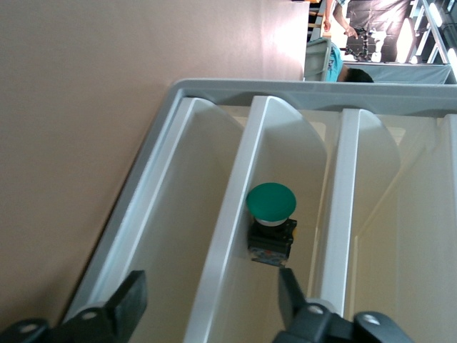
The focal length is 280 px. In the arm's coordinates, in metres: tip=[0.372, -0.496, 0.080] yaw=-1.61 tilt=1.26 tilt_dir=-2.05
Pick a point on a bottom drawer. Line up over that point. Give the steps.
Bottom drawer: at (179, 215)
Where the gripper would land: (213, 279)
Offset right in the picture ≈ 0.070 m (as if seen from straight overhead; perspective puts the point's pixel left of the landing spot)
Offset up in the picture ≈ -0.018 m (as if seen from straight overhead; perspective puts the point's pixel above the landing spot)
Picture right, in the arm's axes = (cos(yaw), sin(yaw)) = (cos(-1.61), sin(-1.61)) = (-0.039, -0.999)
Picture up, in the arm's axes = (-sin(yaw), cos(yaw)) = (0.999, -0.039)
Move = offset right × picture right + offset up × picture up = 0.070 × (-0.039, -0.999) + (-0.018) × (0.999, -0.039) = (-0.021, -0.069) m
New position = tip + move = (0.372, -0.496) + (-0.021, -0.069) = (0.351, -0.565) m
Length of the move = √((-0.021)² + (-0.069)²) = 0.072 m
Lined up already (within 0.02 m)? 0.072 ≥ 0.02, so no
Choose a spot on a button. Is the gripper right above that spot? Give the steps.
Button: at (271, 224)
Where the gripper would land: (213, 279)
Offset right in the picture ≈ 0.067 m
Offset up in the picture ≈ -0.004 m
Picture right, in the arm's axes = (cos(yaw), sin(yaw)) = (cos(-1.61), sin(-1.61)) = (-0.039, -0.999)
Picture up, in the arm's axes = (-sin(yaw), cos(yaw)) = (0.999, -0.039)
Move = offset right × picture right + offset up × picture up = 0.067 × (-0.039, -0.999) + (-0.004) × (0.999, -0.039) = (-0.007, -0.067) m
New position = tip + move = (0.372, -0.496) + (-0.007, -0.067) = (0.365, -0.563) m
Length of the move = √((-0.007)² + (-0.067)²) = 0.067 m
Lined up (within 0.02 m)? 0.067 ≥ 0.02, so no
